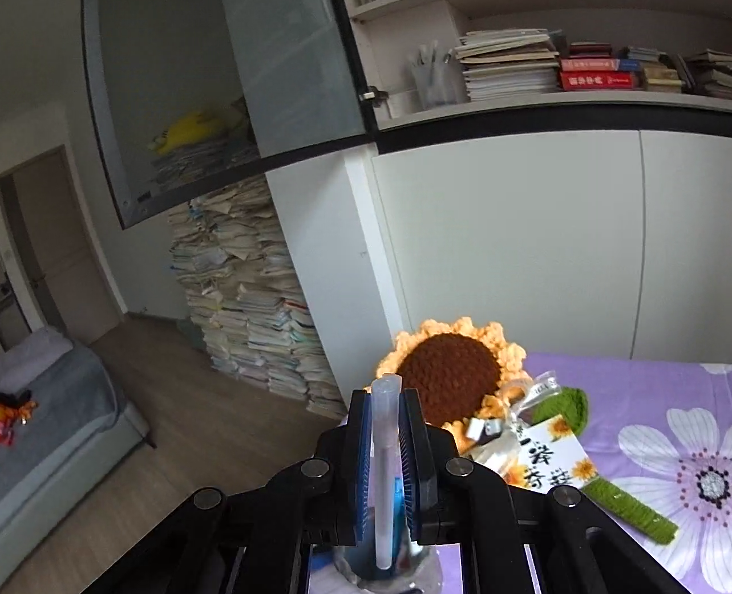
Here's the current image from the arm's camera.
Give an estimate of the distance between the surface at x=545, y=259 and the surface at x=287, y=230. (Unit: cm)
57.1 centimetres
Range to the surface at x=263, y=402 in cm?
137.6 centimetres
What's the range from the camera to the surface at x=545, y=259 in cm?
59.3 centimetres
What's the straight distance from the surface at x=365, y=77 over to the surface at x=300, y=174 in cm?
24.8 centimetres
